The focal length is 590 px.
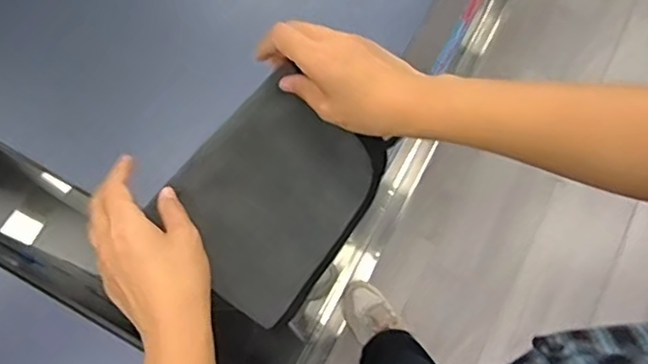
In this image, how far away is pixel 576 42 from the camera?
64.82 inches

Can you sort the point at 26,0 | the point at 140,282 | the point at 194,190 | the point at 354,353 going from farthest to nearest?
1. the point at 354,353
2. the point at 26,0
3. the point at 194,190
4. the point at 140,282

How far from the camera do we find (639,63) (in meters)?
1.652

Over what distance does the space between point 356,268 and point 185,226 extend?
106.8 centimetres

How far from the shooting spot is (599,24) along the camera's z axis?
1.642 meters

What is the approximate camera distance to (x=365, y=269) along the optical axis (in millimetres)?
1453

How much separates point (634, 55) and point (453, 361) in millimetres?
974

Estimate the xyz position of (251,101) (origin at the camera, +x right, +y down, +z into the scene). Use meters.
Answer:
(-0.058, -0.065, 0.476)

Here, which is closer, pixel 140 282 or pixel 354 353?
pixel 140 282

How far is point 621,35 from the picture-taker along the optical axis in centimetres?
165.0

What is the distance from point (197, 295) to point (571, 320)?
1.239 m

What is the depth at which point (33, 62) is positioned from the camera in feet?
3.121

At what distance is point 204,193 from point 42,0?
663 millimetres

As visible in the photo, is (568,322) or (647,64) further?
(647,64)

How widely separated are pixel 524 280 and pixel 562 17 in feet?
2.466

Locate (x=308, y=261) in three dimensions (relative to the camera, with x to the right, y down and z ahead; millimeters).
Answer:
(-13, 68, 504)

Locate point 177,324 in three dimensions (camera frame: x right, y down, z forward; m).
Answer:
(-0.093, 0.090, 0.374)

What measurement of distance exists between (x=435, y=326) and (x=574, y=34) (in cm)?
89.4

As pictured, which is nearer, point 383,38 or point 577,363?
point 577,363

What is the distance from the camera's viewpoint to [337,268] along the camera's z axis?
146.1 cm

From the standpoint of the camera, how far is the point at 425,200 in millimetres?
1426

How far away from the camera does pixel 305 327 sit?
1368 millimetres

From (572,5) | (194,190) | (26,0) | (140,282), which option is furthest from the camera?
(572,5)
